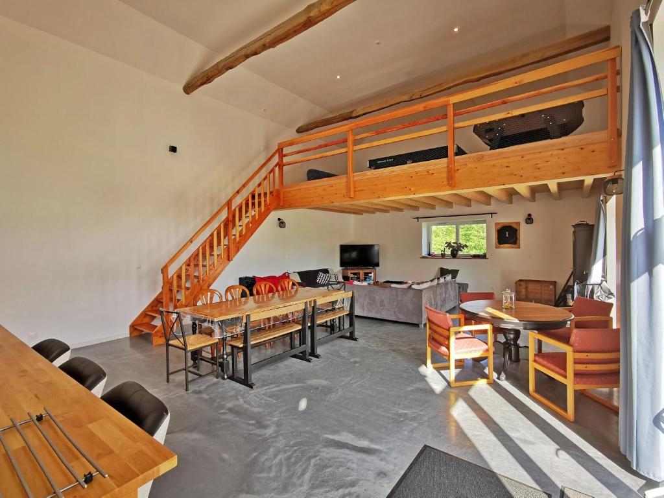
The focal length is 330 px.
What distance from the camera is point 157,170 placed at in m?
6.25

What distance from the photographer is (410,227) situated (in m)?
9.93

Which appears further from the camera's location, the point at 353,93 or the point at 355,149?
the point at 353,93

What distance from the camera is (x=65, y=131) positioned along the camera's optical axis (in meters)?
5.08

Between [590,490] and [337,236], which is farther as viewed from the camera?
[337,236]

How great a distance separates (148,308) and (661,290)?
22.3 ft

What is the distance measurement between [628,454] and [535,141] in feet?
10.8

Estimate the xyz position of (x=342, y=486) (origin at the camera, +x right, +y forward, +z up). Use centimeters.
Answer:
(7, 210, -150)

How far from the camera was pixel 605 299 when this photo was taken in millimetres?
4516

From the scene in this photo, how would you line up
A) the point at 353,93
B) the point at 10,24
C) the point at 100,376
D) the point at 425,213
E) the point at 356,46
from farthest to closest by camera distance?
the point at 425,213 > the point at 353,93 > the point at 356,46 > the point at 10,24 > the point at 100,376

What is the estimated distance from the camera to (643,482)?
2.08m

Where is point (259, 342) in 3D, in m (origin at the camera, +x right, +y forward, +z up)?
(-0.83, 3.76, -1.05)

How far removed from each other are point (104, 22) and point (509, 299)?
6.91m

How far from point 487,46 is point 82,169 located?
7.28m

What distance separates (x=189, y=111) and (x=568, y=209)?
8506 mm

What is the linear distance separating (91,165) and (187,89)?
7.58 feet

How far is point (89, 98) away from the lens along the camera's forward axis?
5.32 metres

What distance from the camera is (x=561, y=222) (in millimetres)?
7637

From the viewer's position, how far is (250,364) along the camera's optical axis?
143 inches

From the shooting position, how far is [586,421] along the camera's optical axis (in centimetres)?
278

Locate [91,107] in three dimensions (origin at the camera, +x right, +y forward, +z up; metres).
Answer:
(-3.88, 5.34, 2.27)

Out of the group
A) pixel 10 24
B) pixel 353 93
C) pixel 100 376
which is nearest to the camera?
pixel 100 376

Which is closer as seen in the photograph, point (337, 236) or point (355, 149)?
point (355, 149)
